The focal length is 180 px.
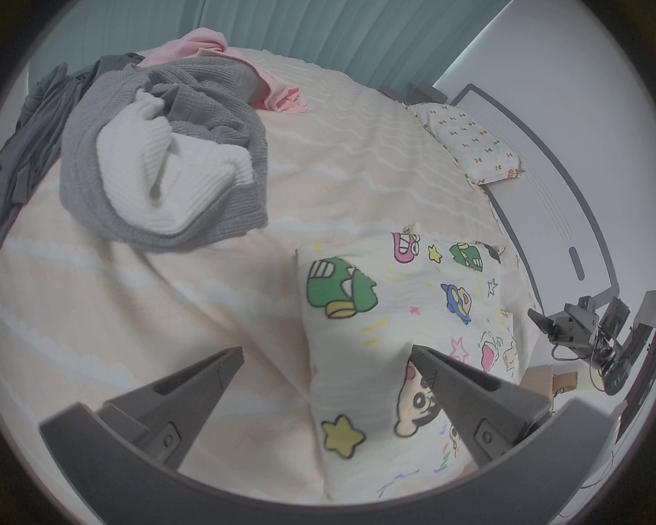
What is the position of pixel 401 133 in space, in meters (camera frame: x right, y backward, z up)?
(0.219, -0.436, 0.380)

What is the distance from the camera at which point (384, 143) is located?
32.5cm

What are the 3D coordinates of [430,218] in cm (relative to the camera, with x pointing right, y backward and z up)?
(16.5, -26.2, 7.2)

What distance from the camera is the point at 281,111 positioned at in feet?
0.749

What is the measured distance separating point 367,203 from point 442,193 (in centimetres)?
27.7

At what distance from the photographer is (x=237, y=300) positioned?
104mm

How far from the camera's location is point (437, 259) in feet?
0.557

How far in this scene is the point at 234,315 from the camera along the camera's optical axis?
0.329ft

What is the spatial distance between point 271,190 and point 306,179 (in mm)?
41

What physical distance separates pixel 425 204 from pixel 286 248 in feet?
0.853

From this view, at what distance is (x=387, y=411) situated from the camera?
0.071 m

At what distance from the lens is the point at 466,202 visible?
42.2 centimetres

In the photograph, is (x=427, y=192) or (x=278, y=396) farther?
(x=427, y=192)

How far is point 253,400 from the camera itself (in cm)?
8.3

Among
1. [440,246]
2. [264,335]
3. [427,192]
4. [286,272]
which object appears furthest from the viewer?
[427,192]

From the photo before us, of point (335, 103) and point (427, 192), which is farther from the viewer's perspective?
point (335, 103)

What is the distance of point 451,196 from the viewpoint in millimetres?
377

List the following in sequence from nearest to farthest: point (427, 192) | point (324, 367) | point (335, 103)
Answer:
point (324, 367), point (427, 192), point (335, 103)

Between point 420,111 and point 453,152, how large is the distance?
0.369 m

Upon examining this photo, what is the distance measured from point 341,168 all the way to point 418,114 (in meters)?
1.057

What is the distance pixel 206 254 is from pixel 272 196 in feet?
0.256

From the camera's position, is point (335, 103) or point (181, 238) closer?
point (181, 238)

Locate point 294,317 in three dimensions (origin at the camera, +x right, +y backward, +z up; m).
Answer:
(-0.021, -0.110, -0.035)
